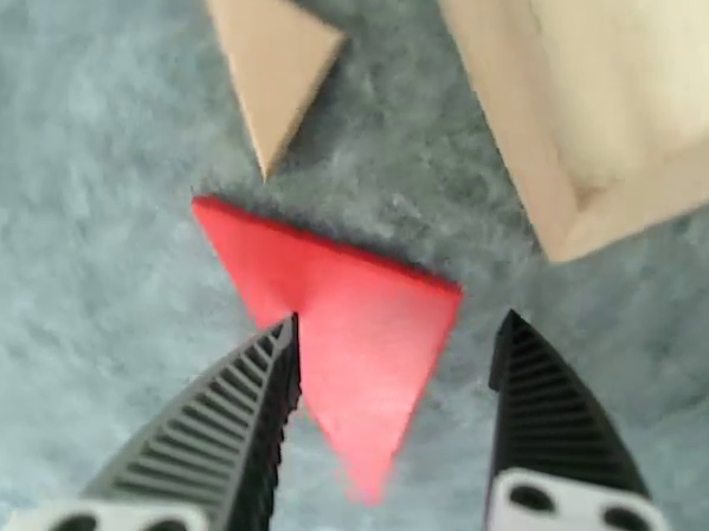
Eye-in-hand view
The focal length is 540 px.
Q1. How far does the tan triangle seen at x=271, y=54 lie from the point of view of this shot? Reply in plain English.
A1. In camera coordinates, the tan triangle seen at x=271, y=54 has a depth of 112mm.

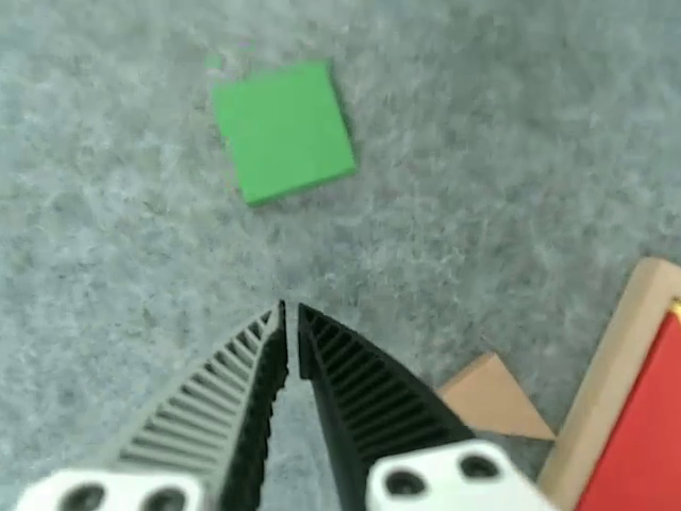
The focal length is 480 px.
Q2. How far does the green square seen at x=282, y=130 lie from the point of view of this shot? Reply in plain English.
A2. In camera coordinates, the green square seen at x=282, y=130 has a depth of 147mm.

